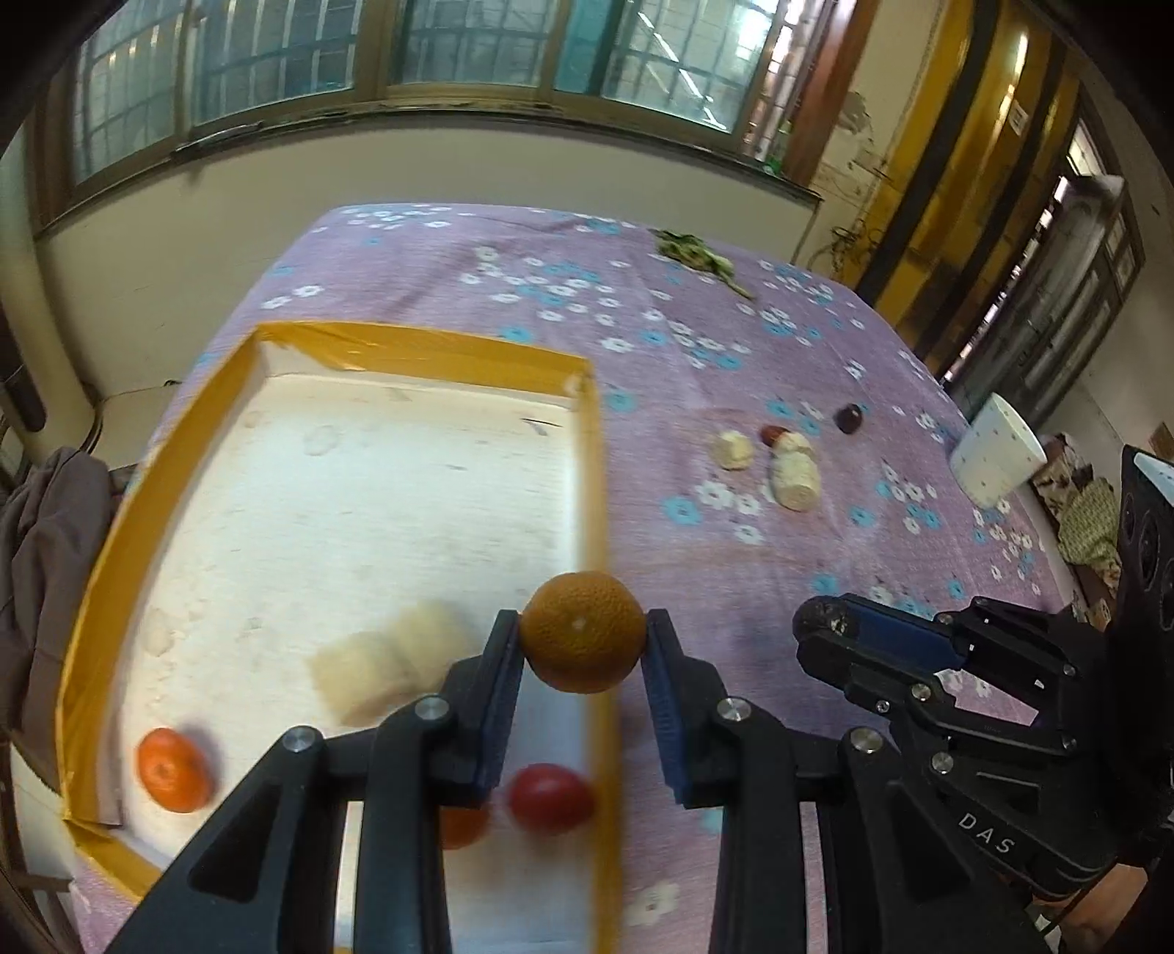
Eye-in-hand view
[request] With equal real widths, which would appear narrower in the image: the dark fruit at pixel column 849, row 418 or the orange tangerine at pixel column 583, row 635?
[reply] The dark fruit.
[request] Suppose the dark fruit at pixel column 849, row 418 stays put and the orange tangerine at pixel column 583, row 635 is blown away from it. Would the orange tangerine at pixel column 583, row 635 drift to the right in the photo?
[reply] No.
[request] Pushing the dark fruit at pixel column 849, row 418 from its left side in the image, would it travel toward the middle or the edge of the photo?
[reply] The edge.
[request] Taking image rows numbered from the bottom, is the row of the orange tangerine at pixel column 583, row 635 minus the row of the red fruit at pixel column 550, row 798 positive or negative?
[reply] Positive.
